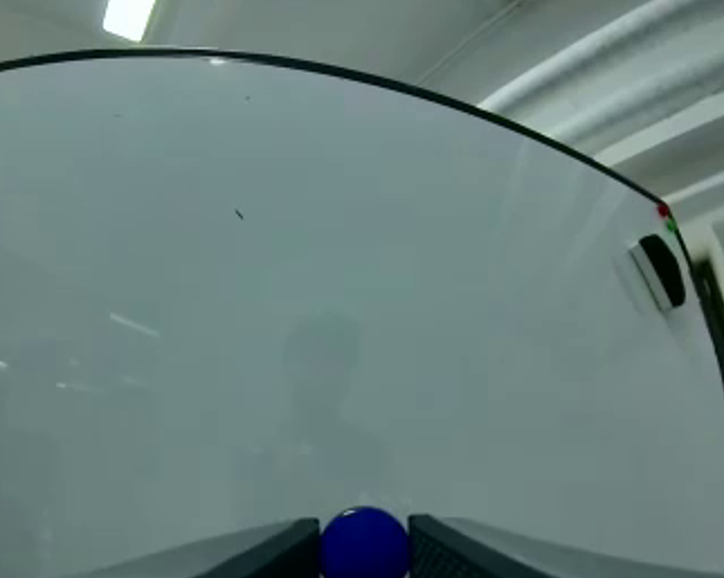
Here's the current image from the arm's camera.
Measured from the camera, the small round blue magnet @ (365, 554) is 86 mm away.
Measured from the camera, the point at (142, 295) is 221 mm away.
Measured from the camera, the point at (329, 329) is 251 mm away.
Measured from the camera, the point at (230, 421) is 201 mm away.
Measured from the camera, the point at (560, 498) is 242 mm away.
